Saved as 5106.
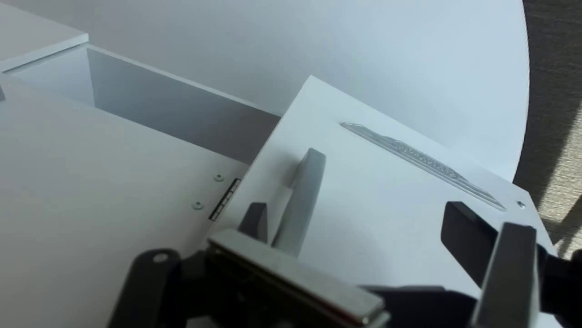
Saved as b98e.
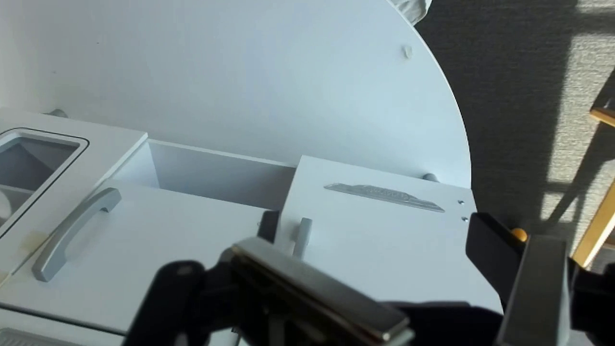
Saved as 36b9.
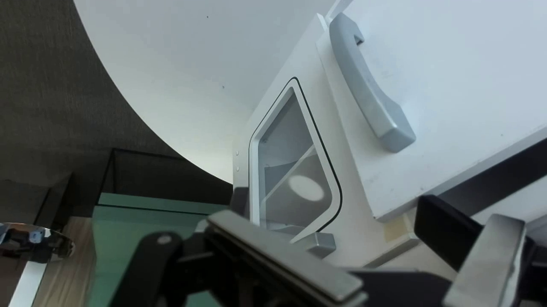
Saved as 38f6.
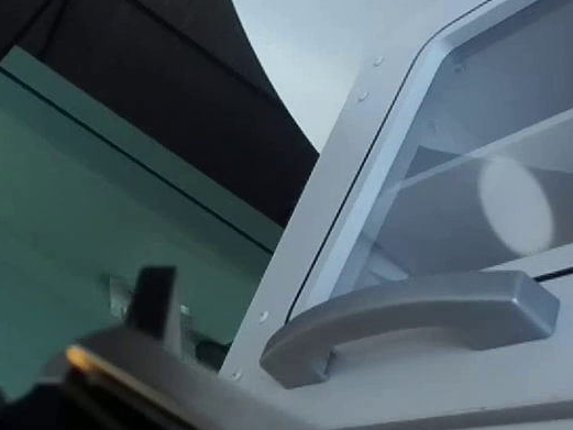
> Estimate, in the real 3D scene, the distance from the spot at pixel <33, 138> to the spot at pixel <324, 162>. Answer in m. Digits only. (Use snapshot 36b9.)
1.770
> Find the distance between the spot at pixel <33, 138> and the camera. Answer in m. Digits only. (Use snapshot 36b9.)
1.547
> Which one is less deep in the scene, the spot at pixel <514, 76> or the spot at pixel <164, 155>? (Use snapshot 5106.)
spot at pixel <164, 155>
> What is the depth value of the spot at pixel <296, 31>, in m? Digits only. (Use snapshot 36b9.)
0.452
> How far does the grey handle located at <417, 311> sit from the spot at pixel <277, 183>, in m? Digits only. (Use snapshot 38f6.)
1.834
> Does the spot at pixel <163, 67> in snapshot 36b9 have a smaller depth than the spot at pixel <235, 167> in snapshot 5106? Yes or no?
no
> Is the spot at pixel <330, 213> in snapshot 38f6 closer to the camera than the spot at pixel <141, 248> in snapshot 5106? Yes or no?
no
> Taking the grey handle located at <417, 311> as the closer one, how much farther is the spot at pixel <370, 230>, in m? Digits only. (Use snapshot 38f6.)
0.140
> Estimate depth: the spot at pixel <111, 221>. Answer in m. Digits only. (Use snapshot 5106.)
0.203
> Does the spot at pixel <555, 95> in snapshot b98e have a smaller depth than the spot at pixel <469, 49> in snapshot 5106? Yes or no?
no
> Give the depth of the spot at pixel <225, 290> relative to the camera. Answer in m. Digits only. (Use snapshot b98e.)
0.104
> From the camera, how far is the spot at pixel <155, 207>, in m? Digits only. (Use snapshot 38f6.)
1.580
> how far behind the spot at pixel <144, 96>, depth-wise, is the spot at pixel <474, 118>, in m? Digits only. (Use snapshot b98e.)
0.640
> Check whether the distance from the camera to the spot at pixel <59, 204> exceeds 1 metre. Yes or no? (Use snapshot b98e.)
no
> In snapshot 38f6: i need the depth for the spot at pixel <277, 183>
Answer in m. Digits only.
2.083
